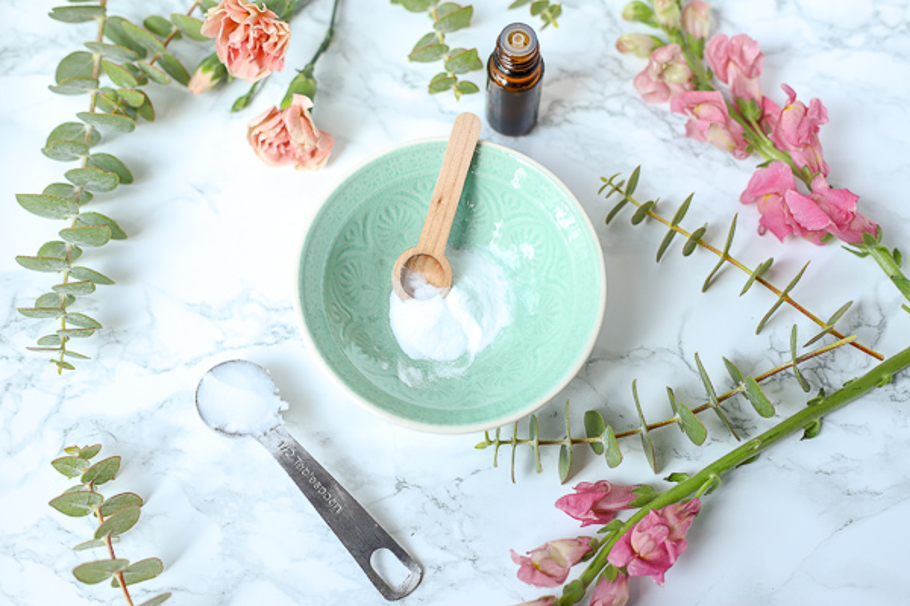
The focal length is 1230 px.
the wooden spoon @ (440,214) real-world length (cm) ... 8.3
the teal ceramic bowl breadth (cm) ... 13.2
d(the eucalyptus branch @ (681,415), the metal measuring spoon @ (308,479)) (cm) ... 16.0
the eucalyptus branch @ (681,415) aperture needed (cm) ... 3.7
